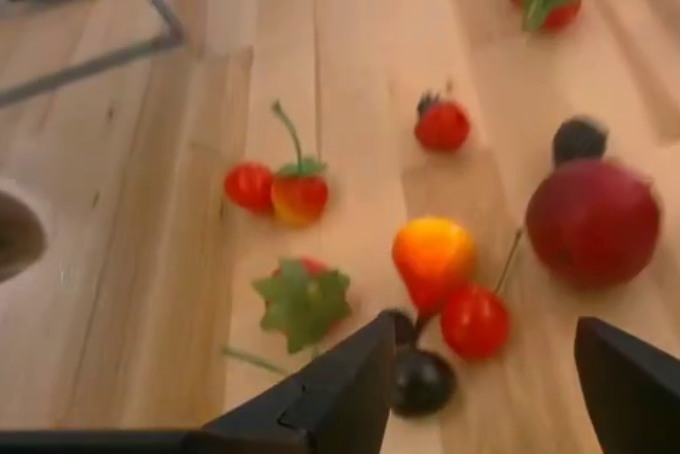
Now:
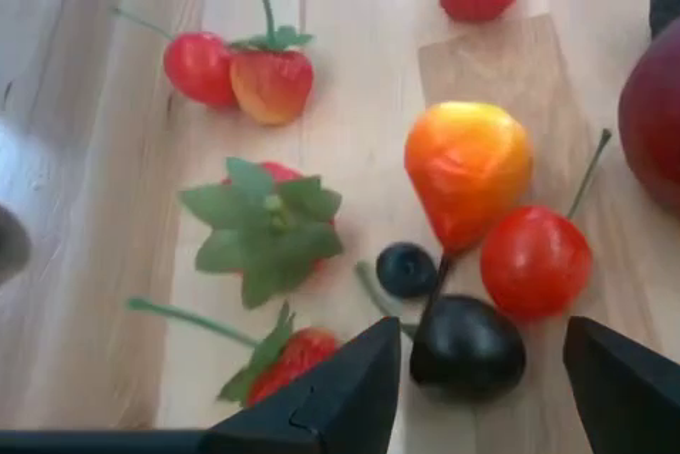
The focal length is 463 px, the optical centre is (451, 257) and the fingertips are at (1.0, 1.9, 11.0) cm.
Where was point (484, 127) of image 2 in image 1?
[442, 235]
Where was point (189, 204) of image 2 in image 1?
[258, 289]
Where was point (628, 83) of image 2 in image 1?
[528, 208]
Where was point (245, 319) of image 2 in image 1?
[284, 362]
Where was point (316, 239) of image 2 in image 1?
[335, 309]
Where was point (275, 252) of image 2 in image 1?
[308, 319]
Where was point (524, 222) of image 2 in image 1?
[467, 297]
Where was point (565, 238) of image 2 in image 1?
[492, 307]
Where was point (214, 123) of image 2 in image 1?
[256, 223]
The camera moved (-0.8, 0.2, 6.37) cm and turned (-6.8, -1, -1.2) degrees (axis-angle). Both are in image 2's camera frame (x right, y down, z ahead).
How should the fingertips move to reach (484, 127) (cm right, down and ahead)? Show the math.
Match in image 1: (442, 235)
Lens distortion: small
Without the rotation = (442, 235) rotated by (6.8, 1, 1.2) degrees = (451, 179)
Parallax in y = 179 - 127 = 52 px
Pixels from centre = 179 - 257 = -78 px
Depth = (focal length · move down - pixels from centre · move ahead) / parallax = (463 · 0.2 - (-78) · 6.37) / 52 = (92.6 - (-496.86)) / 52 = 589.46 / 52 = 11.3 cm
Right of the camera = (x - centre x) · depth / focal length = (484 - 451) · 11.3 / 463 = 0.8 cm
Down from the camera = (y - centre y) · depth / focal length = (127 - 257) · 11.3 / 463 = -3.2 cm
From the fingertips = (right, down, depth) - fingertips = (0.8, -3.2, 11.3) - (1.0, 1.9, 11.0) = (-0.2, -5.1, 0.3) cm
Would closing now pinch that exact spot? no
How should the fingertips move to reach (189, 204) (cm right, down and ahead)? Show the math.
Match in image 1: (258, 289)
Lens distortion: small
Without the rotation = (258, 289) rotated by (6.8, 1, 1.2) degrees = (267, 230)
Parallax in x = 267 - 189 = 78 px
Pixels from centre = 267 - 451 = -184 px
Depth = (focal length · move right - pixels from centre · move ahead) / parallax = (463 · (-0.8) - (-184) · 6.37) / 78 = (-370.4 - (-1172.08)) / 78 = 801.68 / 78 = 10.3 cm
Right of the camera = (x - centre x) · depth / focal length = (189 - 451) · 10.3 / 463 = -5.8 cm
Down from the camera = (y - centre y) · depth / focal length = (204 - 257) · 10.3 / 463 = -1.2 cm
From the fingertips = (right, down, depth) - fingertips = (-5.8, -1.2, 10.3) - (1.0, 1.9, 11.0) = (-6.8, -3.1, -0.7) cm
Would closing now pinch that exact spot? no
